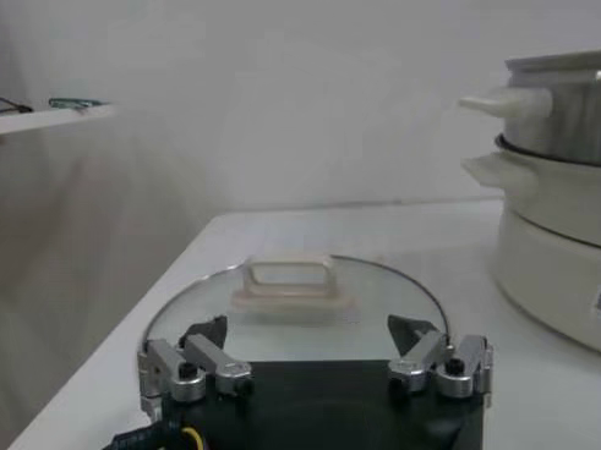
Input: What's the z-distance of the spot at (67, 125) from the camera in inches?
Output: The spot at (67, 125) appears at a camera distance of 28.1 inches.
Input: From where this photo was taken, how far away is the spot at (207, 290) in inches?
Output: The depth of the spot at (207, 290) is 18.1 inches.
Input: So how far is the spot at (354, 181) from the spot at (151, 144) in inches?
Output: The segment joining the spot at (354, 181) and the spot at (151, 144) has a length of 14.5 inches.
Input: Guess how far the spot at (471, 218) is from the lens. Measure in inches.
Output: In this image, the depth of the spot at (471, 218) is roughly 24.3 inches.
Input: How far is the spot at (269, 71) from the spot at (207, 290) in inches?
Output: The Euclidean distance from the spot at (269, 71) to the spot at (207, 290) measures 15.2 inches.
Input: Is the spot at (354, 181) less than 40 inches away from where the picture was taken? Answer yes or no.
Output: yes
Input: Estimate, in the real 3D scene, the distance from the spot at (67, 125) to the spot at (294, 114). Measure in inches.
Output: The spot at (294, 114) lies at a distance from the spot at (67, 125) of about 16.3 inches.
